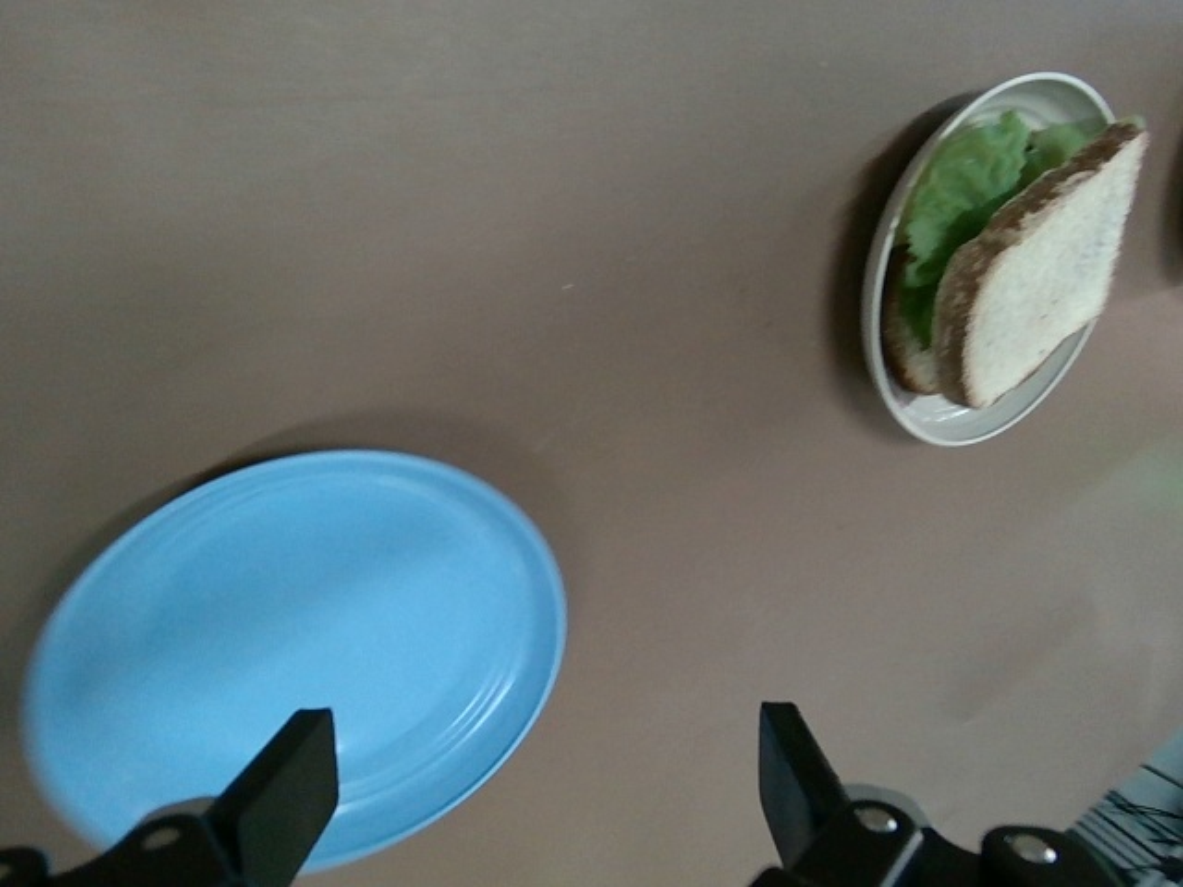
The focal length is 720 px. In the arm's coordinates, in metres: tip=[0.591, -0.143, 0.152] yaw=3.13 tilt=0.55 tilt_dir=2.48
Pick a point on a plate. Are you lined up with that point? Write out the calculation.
Plate: at (376, 586)
Spot straight below the gripper: (409, 479)
Offset right in the picture ≈ -0.018 m
Offset up in the picture ≈ -0.049 m
Picture right, in the arm's axes = (cos(yaw), sin(yaw)) = (cos(3.13), sin(3.13)) = (-1.000, 0.012)
Picture up, in the arm's axes = (-sin(yaw), cos(yaw)) = (-0.012, -1.000)
Move = offset right × picture right + offset up × picture up = -0.018 × (-1.000, 0.012) + (-0.049) × (-0.012, -1.000) = (0.019, 0.049) m
New position = tip + move = (0.591, -0.143) + (0.019, 0.049) = (0.610, -0.094) m
Distance to move = √(0.019² + 0.049²) = 0.053 m
Lined up (within 0.02 m)? 0.053 ≥ 0.02, so no
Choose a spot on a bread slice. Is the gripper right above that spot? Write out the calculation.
Bread slice: at (1028, 281)
Spot straight below the gripper: (409, 479)
Offset right in the picture ≈ 0.294 m
Offset up in the picture ≈ 0.056 m
Picture right, in the arm's axes = (cos(yaw), sin(yaw)) = (cos(3.13), sin(3.13)) = (-1.000, 0.012)
Picture up, in the arm's axes = (-sin(yaw), cos(yaw)) = (-0.012, -1.000)
Move = offset right × picture right + offset up × picture up = 0.294 × (-1.000, 0.012) + 0.056 × (-0.012, -1.000) = (-0.295, -0.052) m
New position = tip + move = (0.591, -0.143) + (-0.295, -0.052) = (0.296, -0.195) m
Distance to move = √((-0.295)² + (-0.052)²) = 0.300 m
Lined up (within 0.02 m)? 0.300 ≥ 0.02, so no
